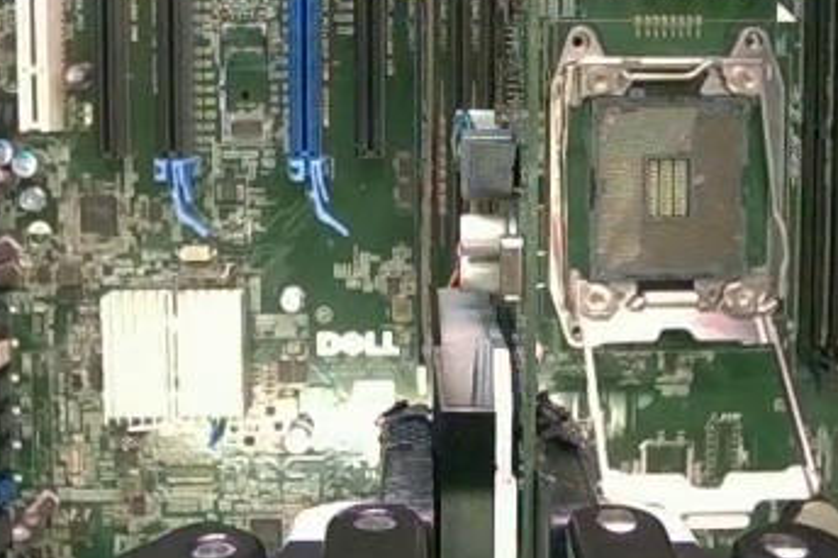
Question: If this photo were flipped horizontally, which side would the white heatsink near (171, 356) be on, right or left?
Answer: right

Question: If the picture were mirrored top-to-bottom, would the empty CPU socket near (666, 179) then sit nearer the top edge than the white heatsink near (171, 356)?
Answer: no

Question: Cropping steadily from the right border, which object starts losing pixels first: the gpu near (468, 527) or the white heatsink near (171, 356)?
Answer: the gpu

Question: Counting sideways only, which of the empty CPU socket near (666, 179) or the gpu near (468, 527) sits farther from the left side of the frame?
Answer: the empty CPU socket

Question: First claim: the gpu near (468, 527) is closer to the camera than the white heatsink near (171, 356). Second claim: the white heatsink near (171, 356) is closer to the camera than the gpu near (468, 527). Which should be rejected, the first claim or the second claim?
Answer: the second claim

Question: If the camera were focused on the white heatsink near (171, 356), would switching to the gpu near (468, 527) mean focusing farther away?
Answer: no

